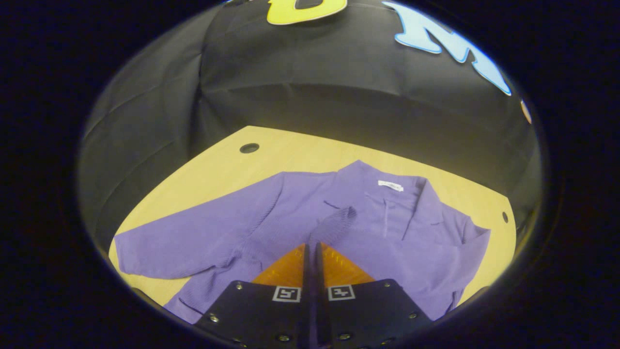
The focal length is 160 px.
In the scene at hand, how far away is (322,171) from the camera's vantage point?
30.9 centimetres

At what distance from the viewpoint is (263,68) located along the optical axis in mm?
341

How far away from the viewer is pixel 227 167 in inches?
12.26

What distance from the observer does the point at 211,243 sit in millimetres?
167

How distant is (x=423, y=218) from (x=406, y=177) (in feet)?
0.36

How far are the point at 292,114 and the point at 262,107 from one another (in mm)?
120

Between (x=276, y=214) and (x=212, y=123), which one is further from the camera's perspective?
(x=212, y=123)

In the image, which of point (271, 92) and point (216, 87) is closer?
point (271, 92)

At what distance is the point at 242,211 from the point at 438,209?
33.1cm

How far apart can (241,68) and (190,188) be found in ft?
1.54

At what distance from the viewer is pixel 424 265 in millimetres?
139

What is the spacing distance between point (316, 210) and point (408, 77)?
0.36 metres

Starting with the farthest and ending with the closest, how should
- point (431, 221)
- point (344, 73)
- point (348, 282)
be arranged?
point (344, 73), point (431, 221), point (348, 282)

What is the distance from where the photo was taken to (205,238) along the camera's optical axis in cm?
17.1

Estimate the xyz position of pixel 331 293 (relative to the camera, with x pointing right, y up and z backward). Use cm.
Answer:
(1.1, -7.0, -6.2)

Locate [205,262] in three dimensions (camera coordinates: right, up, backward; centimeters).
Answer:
(-13.6, -12.3, -13.7)

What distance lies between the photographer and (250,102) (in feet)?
1.48

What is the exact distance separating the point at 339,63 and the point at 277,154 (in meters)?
0.29

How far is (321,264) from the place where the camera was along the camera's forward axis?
103mm

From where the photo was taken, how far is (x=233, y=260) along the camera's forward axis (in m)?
0.15

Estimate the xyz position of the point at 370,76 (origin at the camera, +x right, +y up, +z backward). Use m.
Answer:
(0.134, 0.259, -0.258)

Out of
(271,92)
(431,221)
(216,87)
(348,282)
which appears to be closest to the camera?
(348,282)

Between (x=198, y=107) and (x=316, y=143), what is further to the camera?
(x=198, y=107)
